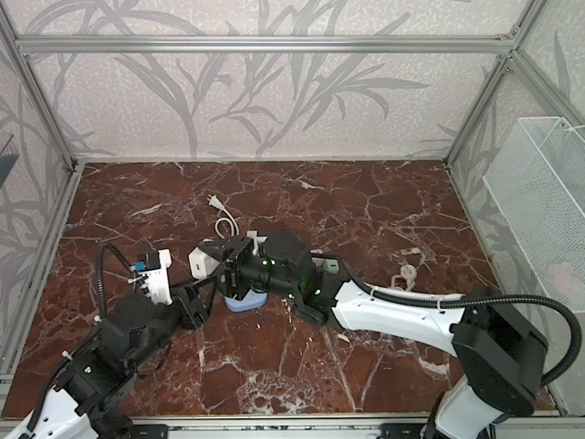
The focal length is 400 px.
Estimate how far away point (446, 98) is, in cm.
112.9
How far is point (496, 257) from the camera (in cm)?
107.3
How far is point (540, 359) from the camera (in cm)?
47.5
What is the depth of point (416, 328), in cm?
51.5
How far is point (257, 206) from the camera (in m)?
1.136
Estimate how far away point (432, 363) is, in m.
0.851
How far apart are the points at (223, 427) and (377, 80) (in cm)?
90.9
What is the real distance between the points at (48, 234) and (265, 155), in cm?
67.6
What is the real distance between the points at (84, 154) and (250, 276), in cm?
81.4
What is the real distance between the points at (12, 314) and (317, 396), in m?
0.744
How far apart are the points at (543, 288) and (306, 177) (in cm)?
63.2
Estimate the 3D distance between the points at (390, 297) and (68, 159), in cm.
105.2
